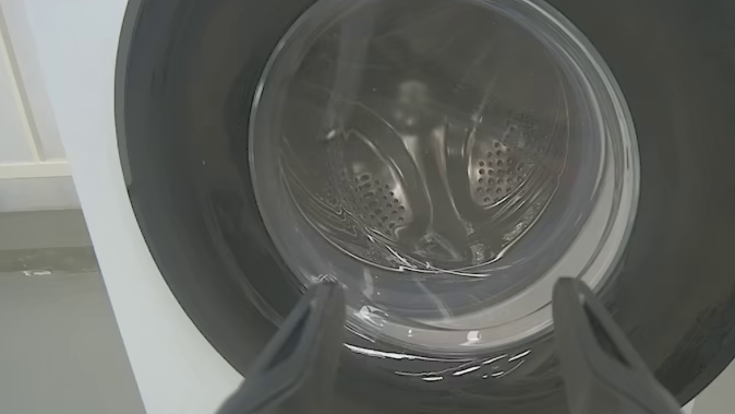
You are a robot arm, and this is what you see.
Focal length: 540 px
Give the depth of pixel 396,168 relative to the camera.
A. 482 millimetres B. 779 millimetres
A
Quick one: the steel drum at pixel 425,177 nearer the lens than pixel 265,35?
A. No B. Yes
A
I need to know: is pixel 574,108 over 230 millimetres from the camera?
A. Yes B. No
A
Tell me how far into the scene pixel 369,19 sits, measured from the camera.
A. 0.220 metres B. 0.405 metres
B
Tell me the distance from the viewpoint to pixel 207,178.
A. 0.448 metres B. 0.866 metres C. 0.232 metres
A
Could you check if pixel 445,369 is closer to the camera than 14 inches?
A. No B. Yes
A
